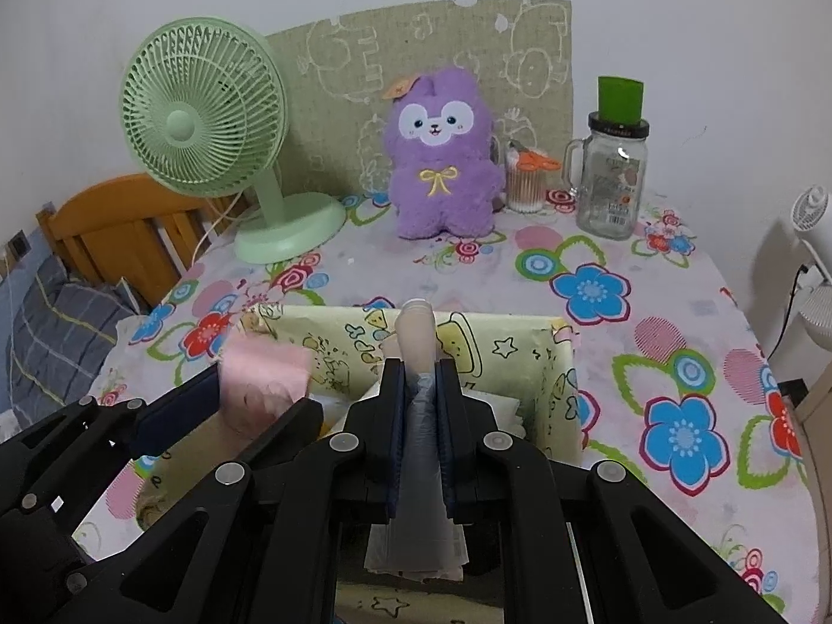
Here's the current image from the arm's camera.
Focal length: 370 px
The purple plush toy at pixel (445, 178) is approximately 12 cm in width.
Depth-wise, of the yellow cartoon-print fabric box at pixel (521, 358) and the green lid at pixel (620, 95), the nearer is the yellow cartoon-print fabric box.
